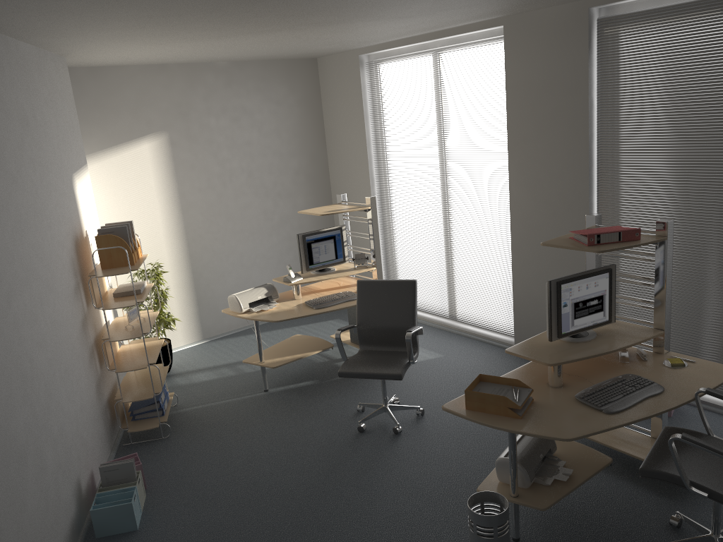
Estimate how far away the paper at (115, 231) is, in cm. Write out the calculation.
Edges: (97, 233), (130, 233)
Actual size ≈ 25.5 cm
Size in the image = 130 - 97 = 33 px
Focal length ≈ 630 px
Distance = focal length × actual size / size in the image = 630 × 25.5 / 33 = 486.8 cm
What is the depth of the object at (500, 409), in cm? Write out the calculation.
Edges: (465, 408), (533, 401)
Actual size ≈ 37.1 cm
Size in the image = √((533 - 465)² + (408 - 401)²) = 68 px
Distance = focal length × actual size / size in the image = 630 × 37.1 / 68 = 343.7 cm
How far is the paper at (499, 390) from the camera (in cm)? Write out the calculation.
Edges: (473, 390), (527, 398)
Actual size ≈ 29.8 cm
Size in the image = √((527 - 473)² + (398 - 390)²) = 55 px
Distance = focal length × actual size / size in the image = 630 × 29.8 / 55 = 341.3 cm
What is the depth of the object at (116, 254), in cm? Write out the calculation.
Edges: (98, 256), (138, 256)
Actual size ≈ 30.1 cm
Size in the image = 138 - 98 = 40 px
Distance = focal length × actual size / size in the image = 630 × 30.1 / 40 = 474.1 cm
